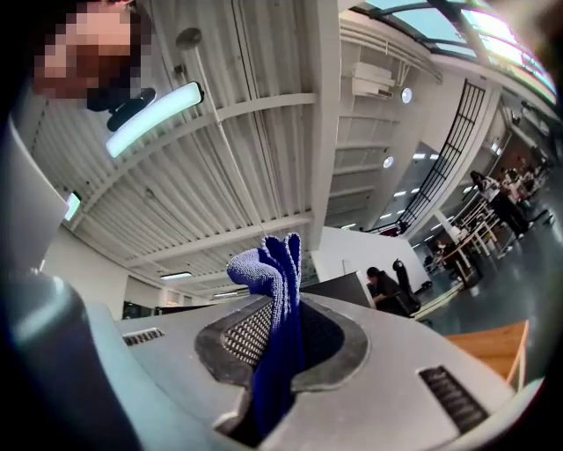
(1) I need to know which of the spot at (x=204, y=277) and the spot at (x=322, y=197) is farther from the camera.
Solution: spot at (x=204, y=277)
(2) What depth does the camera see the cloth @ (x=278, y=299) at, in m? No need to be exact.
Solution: 0.1
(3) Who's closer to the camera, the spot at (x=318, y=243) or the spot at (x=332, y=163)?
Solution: spot at (x=332, y=163)
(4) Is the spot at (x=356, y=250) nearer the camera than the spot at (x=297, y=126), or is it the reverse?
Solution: spot at (x=297, y=126)
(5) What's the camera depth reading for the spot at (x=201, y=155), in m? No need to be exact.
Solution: 1.4
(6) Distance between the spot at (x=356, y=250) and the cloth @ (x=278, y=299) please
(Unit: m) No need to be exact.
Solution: 4.4
